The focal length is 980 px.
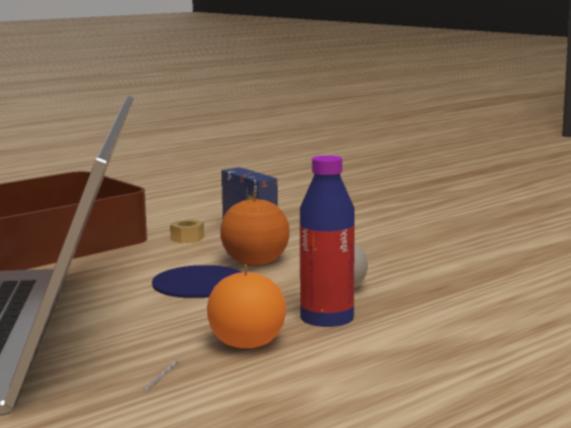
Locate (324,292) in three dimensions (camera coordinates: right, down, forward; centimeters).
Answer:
(3.8, 7.6, 95.3)

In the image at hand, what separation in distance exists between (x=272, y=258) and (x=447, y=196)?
0.428 metres

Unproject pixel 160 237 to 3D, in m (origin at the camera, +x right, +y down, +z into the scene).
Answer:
(-0.162, 0.031, 1.274)

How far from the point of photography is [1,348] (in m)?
0.886

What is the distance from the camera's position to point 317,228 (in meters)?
0.938

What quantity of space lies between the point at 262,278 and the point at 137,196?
377mm

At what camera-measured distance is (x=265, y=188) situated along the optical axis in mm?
1235

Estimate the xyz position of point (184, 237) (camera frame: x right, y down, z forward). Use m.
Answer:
(-0.128, 0.030, 1.245)

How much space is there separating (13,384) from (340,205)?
0.341m

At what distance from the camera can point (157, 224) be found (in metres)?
1.336

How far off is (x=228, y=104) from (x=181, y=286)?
137.5 cm

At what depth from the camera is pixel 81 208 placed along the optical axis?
748 mm

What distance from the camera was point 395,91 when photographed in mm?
2606

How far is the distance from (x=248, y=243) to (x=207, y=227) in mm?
210

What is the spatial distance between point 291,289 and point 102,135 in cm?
103.2

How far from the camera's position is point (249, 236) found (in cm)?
111.6

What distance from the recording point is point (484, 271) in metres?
1.125

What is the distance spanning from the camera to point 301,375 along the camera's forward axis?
85.4cm
